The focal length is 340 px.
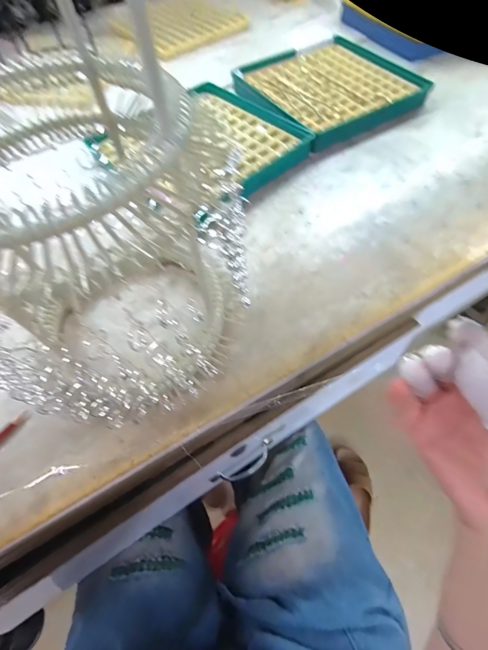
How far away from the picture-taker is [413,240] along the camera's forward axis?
449 mm

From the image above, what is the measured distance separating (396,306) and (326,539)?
0.302m

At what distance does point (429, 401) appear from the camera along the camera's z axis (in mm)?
220

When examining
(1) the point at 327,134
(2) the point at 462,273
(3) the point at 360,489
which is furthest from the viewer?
(3) the point at 360,489

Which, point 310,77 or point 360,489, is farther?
point 360,489

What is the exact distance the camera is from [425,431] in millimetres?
219

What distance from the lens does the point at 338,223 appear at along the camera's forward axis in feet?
1.563

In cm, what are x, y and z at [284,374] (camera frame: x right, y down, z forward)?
(4.3, 5.2, 36.0)

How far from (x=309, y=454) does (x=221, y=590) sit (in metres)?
0.201

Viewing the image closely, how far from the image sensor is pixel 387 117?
58.3 cm

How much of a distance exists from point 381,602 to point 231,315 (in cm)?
36.9

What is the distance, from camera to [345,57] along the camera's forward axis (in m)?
0.685

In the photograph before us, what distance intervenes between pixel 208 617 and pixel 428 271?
48.0 cm

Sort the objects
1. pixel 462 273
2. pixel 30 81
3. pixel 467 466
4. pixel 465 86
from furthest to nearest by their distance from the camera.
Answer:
pixel 465 86 > pixel 462 273 > pixel 30 81 > pixel 467 466

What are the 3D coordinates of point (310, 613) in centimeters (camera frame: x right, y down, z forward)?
(7.5, 32.4, 38.1)

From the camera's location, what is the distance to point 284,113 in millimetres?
597

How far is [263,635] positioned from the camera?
374 mm

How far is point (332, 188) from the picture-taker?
516 mm

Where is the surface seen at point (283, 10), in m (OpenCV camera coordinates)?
(0.098, -0.788, 0.850)

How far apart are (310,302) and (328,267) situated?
0.198 feet

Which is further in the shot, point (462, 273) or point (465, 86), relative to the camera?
point (465, 86)

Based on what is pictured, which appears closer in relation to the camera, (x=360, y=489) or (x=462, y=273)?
(x=462, y=273)

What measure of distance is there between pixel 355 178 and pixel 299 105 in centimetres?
19.9
